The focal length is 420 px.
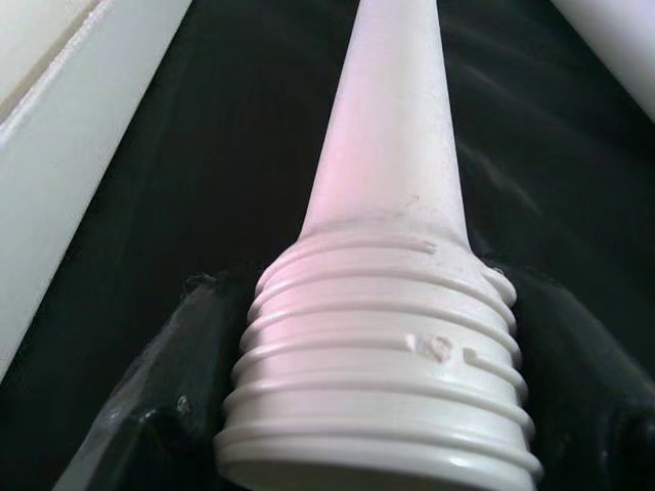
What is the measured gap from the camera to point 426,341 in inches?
2.25

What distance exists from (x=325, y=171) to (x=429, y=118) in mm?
29

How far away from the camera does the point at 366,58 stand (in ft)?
0.385

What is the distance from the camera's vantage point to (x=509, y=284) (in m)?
0.070

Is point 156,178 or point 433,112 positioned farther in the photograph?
point 156,178

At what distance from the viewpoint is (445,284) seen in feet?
0.204

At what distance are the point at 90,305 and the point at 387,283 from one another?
9.6 cm

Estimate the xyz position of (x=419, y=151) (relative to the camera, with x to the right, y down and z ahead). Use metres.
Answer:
(0.020, -0.019, 0.089)

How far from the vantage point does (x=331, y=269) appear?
6.4 cm

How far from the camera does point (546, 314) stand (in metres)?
0.067

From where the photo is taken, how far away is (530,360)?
0.216 feet

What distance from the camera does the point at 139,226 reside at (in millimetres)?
137

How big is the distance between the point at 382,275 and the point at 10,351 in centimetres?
10.1

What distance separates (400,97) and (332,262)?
56 mm

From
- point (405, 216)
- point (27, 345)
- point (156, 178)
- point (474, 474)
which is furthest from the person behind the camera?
point (156, 178)

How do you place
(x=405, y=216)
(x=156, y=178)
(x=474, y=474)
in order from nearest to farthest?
(x=474, y=474)
(x=405, y=216)
(x=156, y=178)

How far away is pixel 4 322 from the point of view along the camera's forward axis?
0.335 ft

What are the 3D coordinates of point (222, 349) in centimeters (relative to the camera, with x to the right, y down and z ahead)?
(-1.6, 1.7, 6.5)

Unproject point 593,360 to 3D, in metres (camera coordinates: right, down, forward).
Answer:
(0.038, 0.017, 0.059)

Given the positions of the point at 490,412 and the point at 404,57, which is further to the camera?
the point at 404,57

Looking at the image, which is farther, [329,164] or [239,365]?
[329,164]

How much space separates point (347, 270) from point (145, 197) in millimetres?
108
